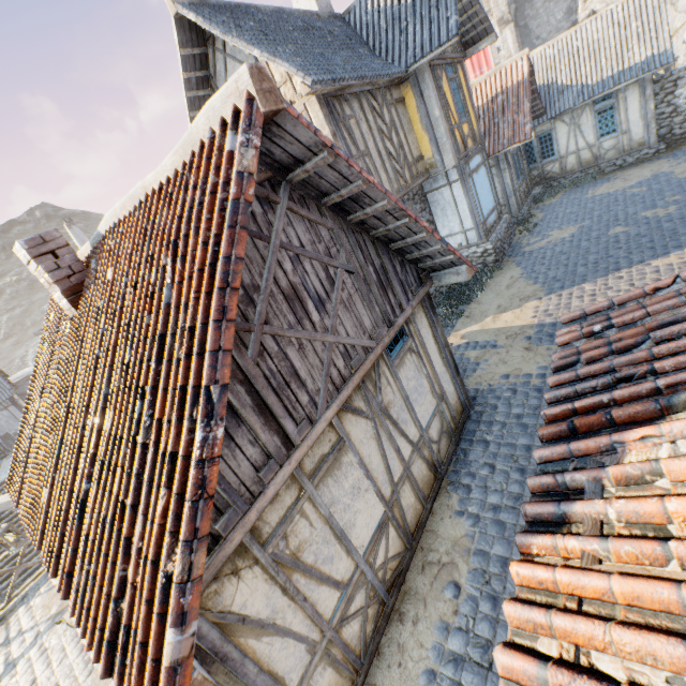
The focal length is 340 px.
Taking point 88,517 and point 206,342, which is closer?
point 206,342

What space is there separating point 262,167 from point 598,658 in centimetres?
398

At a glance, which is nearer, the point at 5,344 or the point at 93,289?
the point at 93,289

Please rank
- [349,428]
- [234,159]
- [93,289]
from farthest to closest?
[93,289] > [349,428] > [234,159]

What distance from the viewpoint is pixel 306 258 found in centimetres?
373

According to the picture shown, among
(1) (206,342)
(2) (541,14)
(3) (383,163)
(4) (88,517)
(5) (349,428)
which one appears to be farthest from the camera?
(2) (541,14)

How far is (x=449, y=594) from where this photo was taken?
14.9 ft

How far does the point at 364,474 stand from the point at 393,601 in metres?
1.88

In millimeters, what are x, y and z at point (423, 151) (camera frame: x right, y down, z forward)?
(2722, -6437, 11539)

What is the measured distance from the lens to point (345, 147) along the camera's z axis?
841cm

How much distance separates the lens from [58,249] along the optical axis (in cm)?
516

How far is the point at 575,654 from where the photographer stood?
134 centimetres

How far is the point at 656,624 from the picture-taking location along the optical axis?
4.12 ft

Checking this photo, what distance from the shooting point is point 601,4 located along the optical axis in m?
35.8

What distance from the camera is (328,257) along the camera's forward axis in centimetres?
396

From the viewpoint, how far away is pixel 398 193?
10172 millimetres

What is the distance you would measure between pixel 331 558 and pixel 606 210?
15.4m

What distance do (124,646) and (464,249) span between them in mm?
13756

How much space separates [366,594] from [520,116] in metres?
17.5

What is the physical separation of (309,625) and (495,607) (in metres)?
2.32

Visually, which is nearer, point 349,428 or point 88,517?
point 88,517

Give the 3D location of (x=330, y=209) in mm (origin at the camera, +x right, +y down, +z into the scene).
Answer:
(-145, -1570, 4035)

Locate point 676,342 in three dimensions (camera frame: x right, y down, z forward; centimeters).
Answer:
(206, 0, 212)
